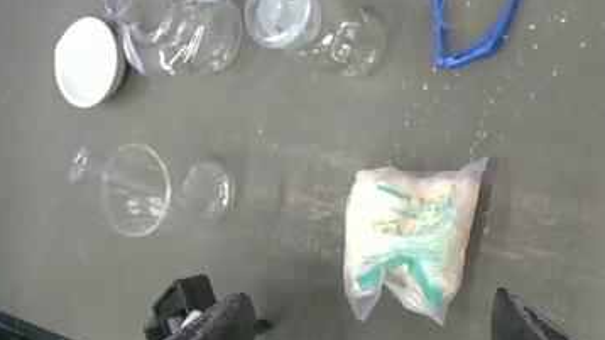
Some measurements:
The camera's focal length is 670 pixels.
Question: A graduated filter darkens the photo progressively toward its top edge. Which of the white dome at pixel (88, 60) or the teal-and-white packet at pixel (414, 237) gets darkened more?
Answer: the white dome

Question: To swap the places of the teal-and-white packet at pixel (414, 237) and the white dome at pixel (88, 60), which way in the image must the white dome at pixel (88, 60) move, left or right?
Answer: right

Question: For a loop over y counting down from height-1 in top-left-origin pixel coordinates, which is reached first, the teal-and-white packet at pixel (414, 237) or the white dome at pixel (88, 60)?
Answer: the teal-and-white packet

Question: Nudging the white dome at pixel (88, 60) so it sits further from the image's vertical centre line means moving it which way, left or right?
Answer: left

